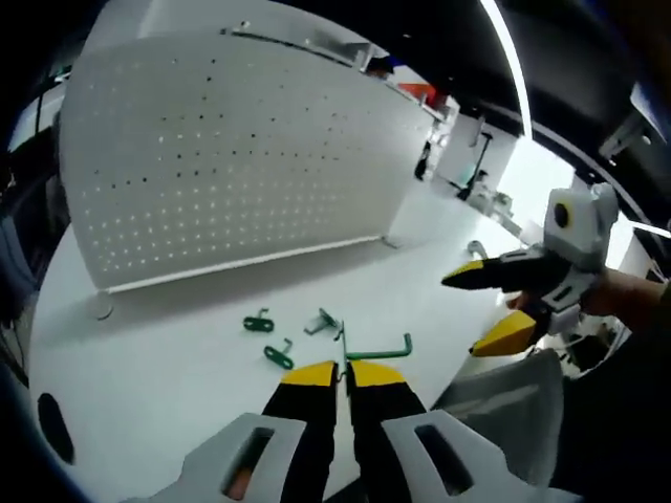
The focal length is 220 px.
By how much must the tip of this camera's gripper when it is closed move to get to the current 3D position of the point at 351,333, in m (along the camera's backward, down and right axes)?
(-0.210, 0.070, 0.023)

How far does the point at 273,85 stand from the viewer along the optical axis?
22.8 centimetres

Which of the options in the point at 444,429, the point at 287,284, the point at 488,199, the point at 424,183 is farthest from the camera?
the point at 488,199

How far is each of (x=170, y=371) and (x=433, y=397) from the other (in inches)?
14.38

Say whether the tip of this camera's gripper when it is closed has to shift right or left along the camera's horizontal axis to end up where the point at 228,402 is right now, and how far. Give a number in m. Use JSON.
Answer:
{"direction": "left", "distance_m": 0.125}

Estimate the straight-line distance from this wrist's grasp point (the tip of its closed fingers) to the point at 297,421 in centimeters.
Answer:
7.2

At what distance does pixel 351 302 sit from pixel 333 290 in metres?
0.039

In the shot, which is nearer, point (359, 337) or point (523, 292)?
point (523, 292)

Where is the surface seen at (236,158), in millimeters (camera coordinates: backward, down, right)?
(-270, -138, -145)

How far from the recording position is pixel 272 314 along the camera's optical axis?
12.65 inches

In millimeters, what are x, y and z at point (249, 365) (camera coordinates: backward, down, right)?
(-244, 139, -115)

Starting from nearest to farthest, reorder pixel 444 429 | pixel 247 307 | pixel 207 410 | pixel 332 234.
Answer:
1. pixel 444 429
2. pixel 207 410
3. pixel 247 307
4. pixel 332 234

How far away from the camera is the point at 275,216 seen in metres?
0.376

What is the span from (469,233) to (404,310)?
0.799 m

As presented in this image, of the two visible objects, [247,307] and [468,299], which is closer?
[247,307]

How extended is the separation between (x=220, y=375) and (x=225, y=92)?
35.4cm

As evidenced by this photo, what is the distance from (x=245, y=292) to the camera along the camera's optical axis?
0.339 meters

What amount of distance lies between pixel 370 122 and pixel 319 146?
0.119 meters

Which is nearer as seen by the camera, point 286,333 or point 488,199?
point 286,333

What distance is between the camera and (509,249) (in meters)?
1.024

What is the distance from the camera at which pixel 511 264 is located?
17.6 cm

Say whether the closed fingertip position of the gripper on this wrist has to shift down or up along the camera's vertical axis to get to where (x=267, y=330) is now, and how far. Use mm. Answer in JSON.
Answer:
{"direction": "down", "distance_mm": 54}

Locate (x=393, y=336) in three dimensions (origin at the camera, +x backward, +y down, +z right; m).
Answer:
(-0.349, 0.135, 0.092)

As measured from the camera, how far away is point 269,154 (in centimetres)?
29.8

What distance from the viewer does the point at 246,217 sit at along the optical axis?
1.119 feet

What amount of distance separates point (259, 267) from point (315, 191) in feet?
0.574

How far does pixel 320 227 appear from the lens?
46.3 cm
